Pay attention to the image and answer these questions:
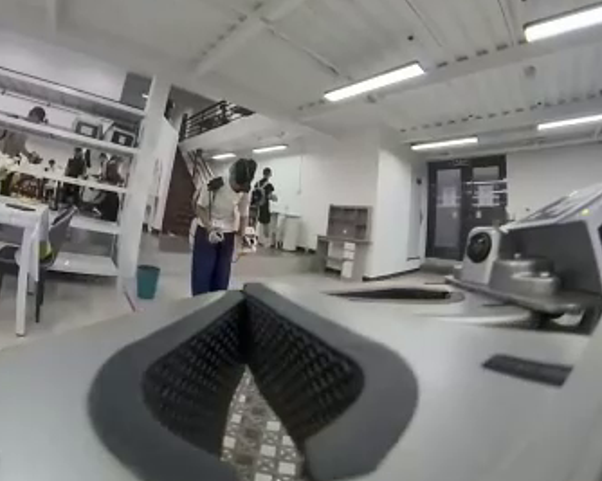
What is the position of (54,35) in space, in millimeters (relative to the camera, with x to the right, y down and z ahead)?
(-2507, -2020, 1504)

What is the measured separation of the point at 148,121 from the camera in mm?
2286

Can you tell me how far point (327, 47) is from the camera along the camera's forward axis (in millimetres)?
2381

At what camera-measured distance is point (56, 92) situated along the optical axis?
1464mm

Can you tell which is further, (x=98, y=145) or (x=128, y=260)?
(x=128, y=260)

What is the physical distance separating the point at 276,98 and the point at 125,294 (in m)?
3.339

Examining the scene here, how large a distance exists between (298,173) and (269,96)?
1.762 metres

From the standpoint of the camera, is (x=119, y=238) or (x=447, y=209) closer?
(x=119, y=238)

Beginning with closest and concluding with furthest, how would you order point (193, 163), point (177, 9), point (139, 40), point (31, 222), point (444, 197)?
point (31, 222), point (177, 9), point (139, 40), point (193, 163), point (444, 197)

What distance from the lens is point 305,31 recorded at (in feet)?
6.945

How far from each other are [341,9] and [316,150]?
312.5 cm

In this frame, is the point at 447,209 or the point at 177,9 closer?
the point at 177,9

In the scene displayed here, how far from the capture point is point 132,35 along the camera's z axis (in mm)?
1968

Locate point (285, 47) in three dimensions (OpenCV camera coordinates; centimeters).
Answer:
(-7.1, -199.2, 238.8)

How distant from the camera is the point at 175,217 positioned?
167.00 inches

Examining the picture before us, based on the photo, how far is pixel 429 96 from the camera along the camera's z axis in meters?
3.300

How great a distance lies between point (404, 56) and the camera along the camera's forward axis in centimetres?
246.7

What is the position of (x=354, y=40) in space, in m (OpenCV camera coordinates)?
(0.632, -1.902, 2.246)

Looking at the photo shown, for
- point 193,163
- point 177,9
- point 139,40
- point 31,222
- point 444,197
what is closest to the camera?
point 31,222

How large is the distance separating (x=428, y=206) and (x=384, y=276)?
208.1 cm

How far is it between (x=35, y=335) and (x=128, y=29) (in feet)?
9.625

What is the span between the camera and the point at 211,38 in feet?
7.122

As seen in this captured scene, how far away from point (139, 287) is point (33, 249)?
1.203 metres
